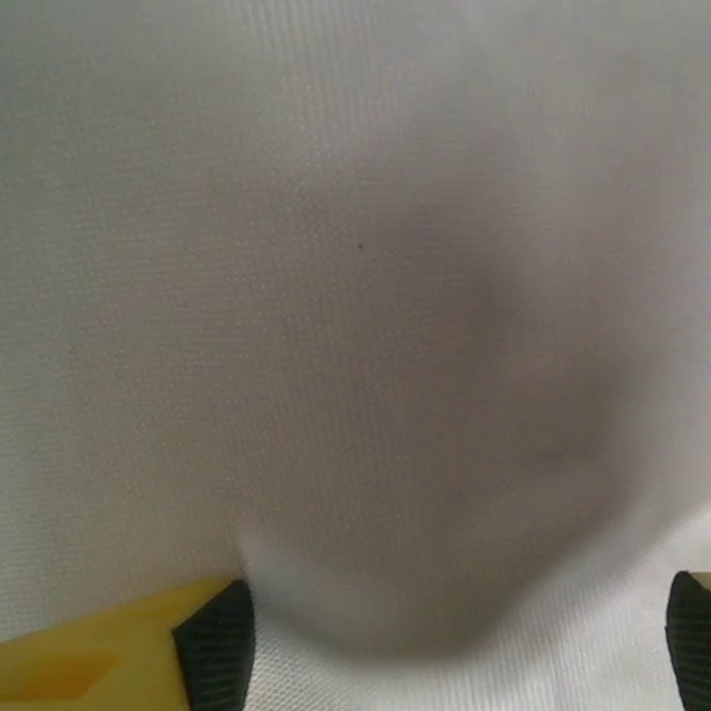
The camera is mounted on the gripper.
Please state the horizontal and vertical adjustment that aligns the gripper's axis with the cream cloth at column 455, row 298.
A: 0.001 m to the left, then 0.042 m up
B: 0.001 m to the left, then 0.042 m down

A

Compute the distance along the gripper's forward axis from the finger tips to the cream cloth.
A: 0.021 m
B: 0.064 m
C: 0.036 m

A

